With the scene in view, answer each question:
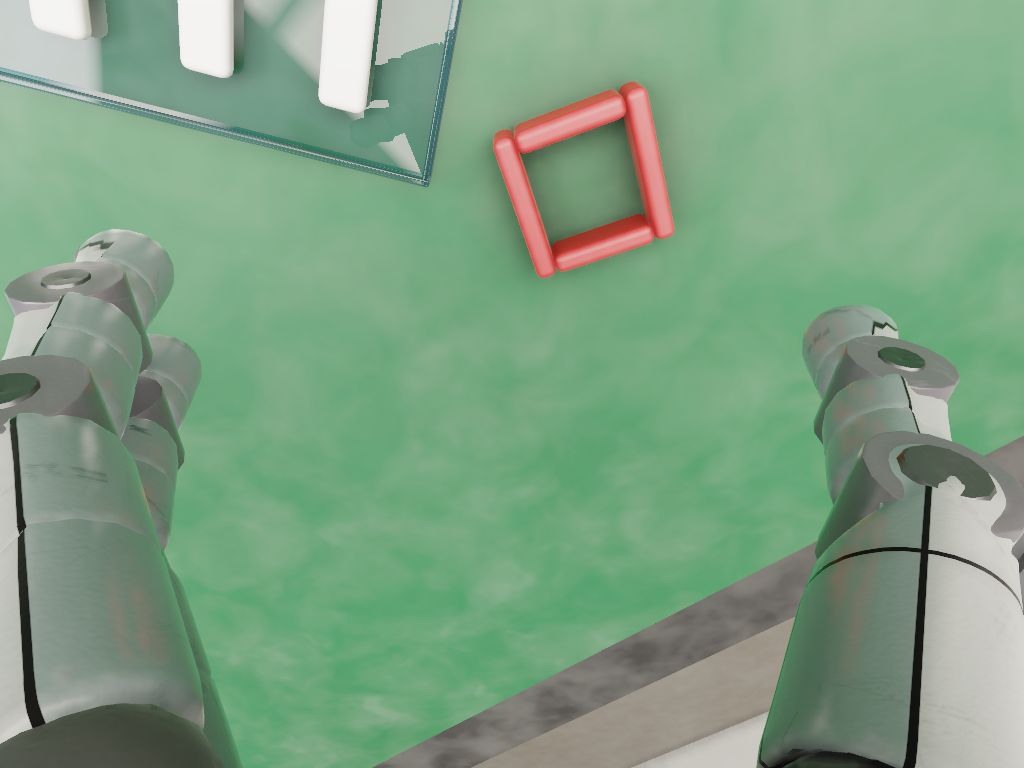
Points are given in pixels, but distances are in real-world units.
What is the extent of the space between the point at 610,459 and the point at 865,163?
174mm

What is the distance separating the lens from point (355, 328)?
0.879 ft

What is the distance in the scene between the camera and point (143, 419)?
104mm

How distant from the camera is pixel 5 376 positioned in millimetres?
70

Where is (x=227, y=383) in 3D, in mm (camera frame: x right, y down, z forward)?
(-136, 0, 283)

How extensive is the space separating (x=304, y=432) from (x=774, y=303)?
233 millimetres

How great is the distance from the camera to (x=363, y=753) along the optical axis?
490 mm

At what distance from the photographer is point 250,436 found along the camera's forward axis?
30.1cm

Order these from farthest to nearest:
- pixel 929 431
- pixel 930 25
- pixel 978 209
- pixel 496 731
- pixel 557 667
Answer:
1. pixel 496 731
2. pixel 557 667
3. pixel 978 209
4. pixel 930 25
5. pixel 929 431

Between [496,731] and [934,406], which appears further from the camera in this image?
[496,731]

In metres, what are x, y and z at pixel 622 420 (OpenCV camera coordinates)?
(0.056, 0.019, 0.301)

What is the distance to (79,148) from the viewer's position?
0.730ft

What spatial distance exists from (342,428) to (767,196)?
22.1 cm

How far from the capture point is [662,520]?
343 millimetres

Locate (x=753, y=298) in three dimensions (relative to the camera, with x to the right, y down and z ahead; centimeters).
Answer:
(10.8, -3.8, 26.4)

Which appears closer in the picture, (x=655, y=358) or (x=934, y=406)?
(x=934, y=406)

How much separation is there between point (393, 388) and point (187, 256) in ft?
0.339

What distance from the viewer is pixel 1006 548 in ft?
0.231

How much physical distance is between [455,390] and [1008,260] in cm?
25.1

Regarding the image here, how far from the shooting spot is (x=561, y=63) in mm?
210

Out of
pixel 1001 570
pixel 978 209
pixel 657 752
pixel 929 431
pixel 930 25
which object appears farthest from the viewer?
pixel 657 752

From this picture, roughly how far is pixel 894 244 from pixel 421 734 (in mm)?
469

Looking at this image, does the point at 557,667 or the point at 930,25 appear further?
the point at 557,667
